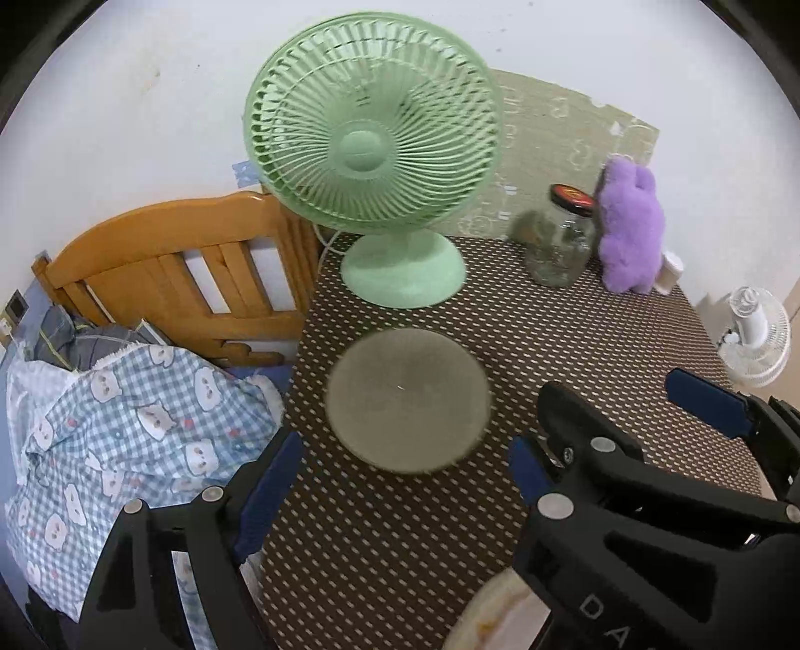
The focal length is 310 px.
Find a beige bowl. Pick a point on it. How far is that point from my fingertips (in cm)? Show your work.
Where the fingertips would meet: pixel (402, 428), depth ≈ 13.1 cm
Beige bowl: pixel (408, 398), depth ≈ 23.8 cm
Forward = object depth − fingertip depth = 23.8 − 13.1 = 10.7 cm
Right of the fingertips ≈ 0.4 cm
Down from the fingertips ≈ 0.4 cm
Straight-line distance = √(forward² + right² + down²) = √(10.7² + 0.4² + 0.4²) = 10.7 cm
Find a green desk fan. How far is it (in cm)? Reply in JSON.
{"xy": [372, 150], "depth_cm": 18.5}
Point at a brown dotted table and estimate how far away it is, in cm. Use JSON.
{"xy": [600, 350], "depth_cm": 34.1}
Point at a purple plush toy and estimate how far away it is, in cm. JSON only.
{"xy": [630, 230], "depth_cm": 34.6}
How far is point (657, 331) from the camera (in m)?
0.365
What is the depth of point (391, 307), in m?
0.375
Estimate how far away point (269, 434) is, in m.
0.520
